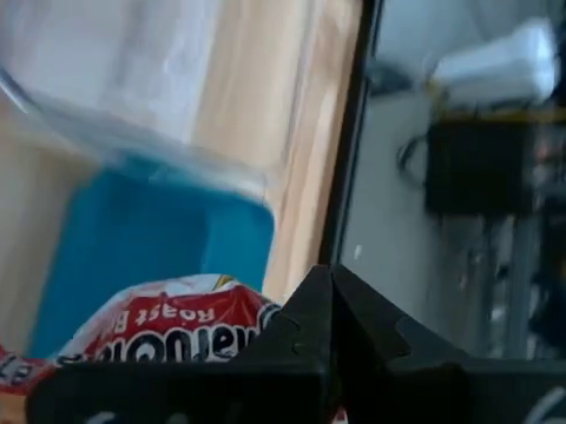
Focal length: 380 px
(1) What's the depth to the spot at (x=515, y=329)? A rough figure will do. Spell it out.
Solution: seventy-eight inches
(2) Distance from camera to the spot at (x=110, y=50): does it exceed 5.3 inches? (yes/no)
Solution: yes
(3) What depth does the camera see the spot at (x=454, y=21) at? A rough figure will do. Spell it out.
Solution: ninety-two inches
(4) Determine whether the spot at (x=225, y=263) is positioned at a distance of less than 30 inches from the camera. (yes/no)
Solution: yes
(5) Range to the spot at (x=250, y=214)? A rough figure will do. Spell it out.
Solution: twelve inches
